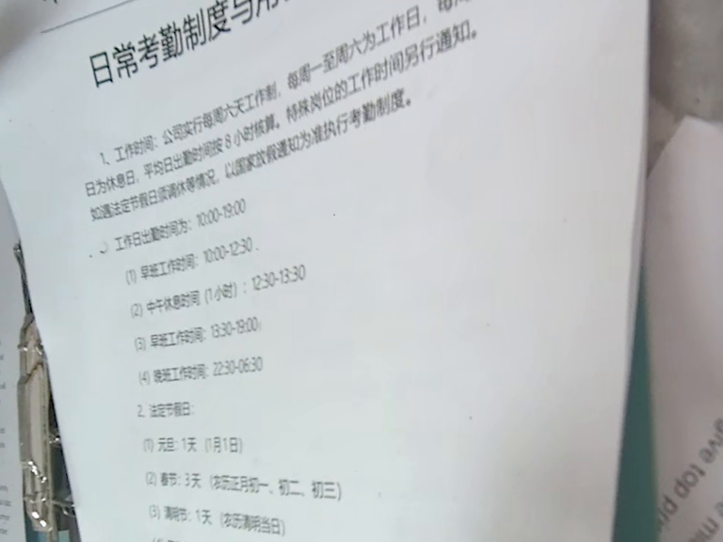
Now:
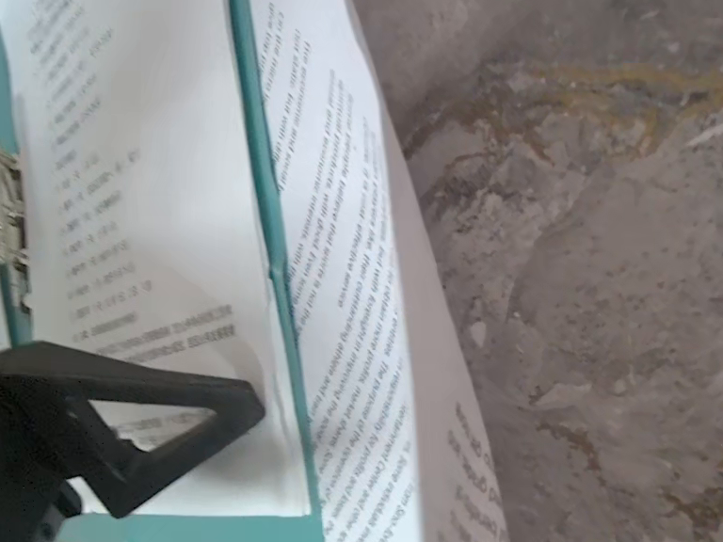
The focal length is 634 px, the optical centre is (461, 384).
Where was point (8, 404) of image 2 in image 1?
moved
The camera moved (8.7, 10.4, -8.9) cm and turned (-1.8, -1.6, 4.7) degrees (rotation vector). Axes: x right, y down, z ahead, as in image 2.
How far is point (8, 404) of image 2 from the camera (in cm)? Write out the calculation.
Same point in image 1: it moved, so can't triangulate
Depth ≈ 20.0 cm
